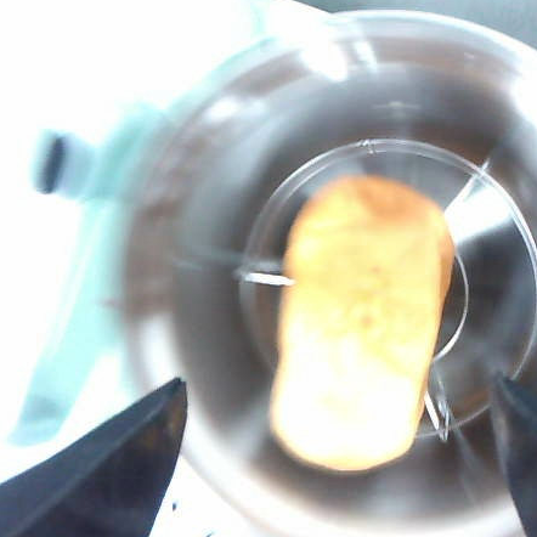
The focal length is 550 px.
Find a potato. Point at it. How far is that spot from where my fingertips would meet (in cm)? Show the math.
Where the fingertips would meet: at (342, 394), depth ≈ 12.3 cm
Potato: at (369, 252), depth ≈ 16.2 cm
Forward = object depth − fingertip depth = 16.2 − 12.3 = 3.9 cm
Right of the fingertips ≈ 0.9 cm
Down from the fingertips ≈ -3.3 cm
Distance = √(forward² + right² + down²) = √(3.9² + 0.9² + (-3.3)²) = 5.2 cm
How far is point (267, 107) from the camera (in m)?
0.196
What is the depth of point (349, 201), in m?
0.171
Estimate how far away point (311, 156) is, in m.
0.216
